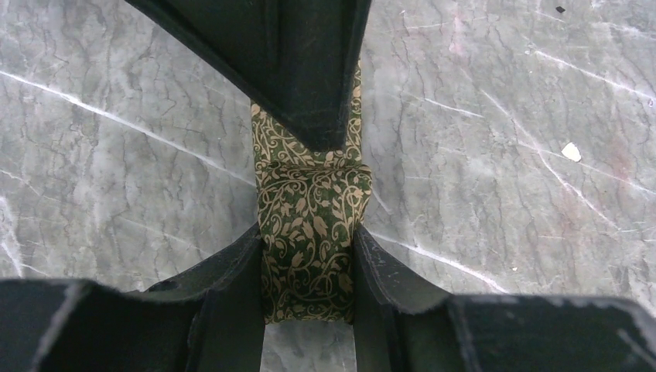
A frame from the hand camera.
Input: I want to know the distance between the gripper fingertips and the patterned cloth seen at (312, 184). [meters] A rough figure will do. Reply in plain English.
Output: My estimate: 0.03 meters.
